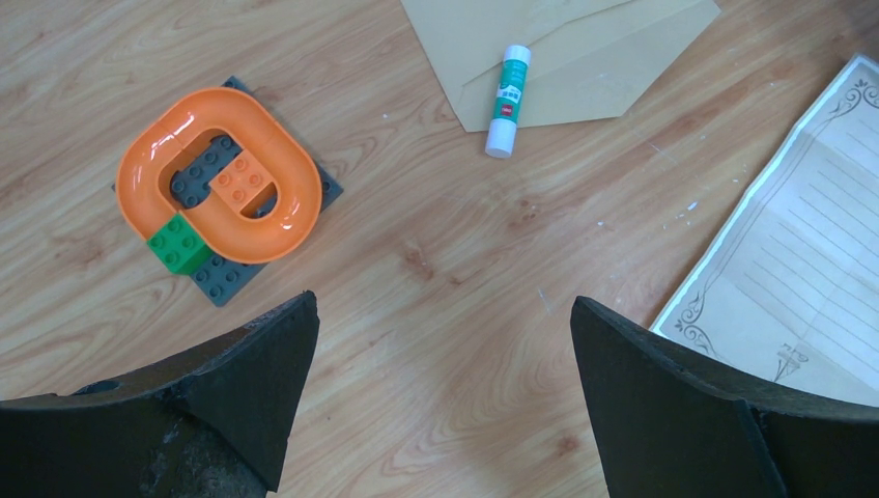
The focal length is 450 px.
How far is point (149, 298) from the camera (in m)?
0.34
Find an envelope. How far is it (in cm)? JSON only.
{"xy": [605, 44], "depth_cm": 34.7}
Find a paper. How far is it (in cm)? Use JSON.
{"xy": [773, 306], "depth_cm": 32.3}
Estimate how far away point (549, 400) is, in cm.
32.2
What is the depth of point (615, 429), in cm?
11.0
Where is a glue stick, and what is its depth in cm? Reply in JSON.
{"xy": [517, 56], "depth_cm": 33.1}
